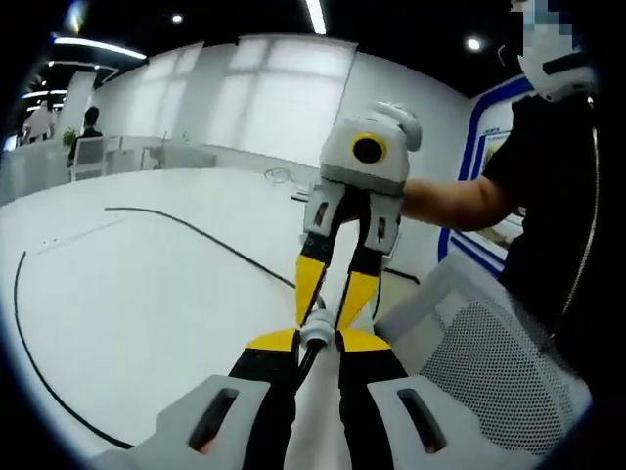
Prompt: how far away is the gland near column 315, row 333 from the camera in this shot
[inches]
Response: It's 4.6 in away.

Prompt: In this picture, how far from the camera is point column 198, row 312 in inches?
Response: 8.6 in, roughly.

Prompt: Can you estimate how far the gland near column 315, row 333 is from point column 379, row 327 in inches?
Response: Close to 8.7 in.

